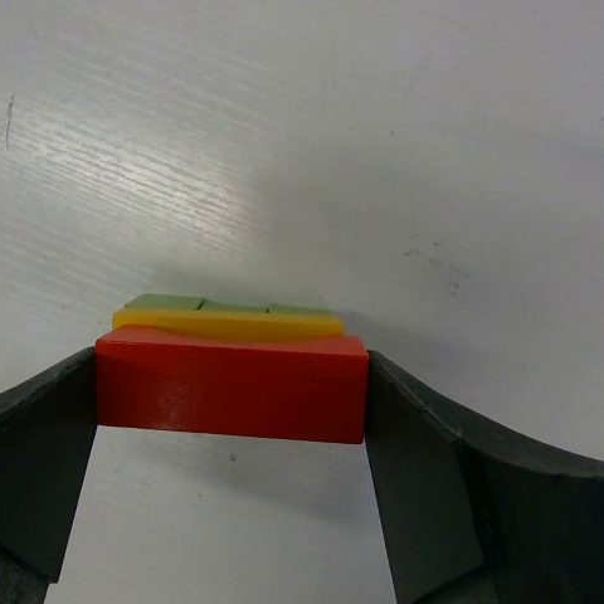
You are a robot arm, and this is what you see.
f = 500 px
Input: For alignment with the wood block tower located at x=230, y=378, what lateral step should the arm take?
Output: right: 1 mm
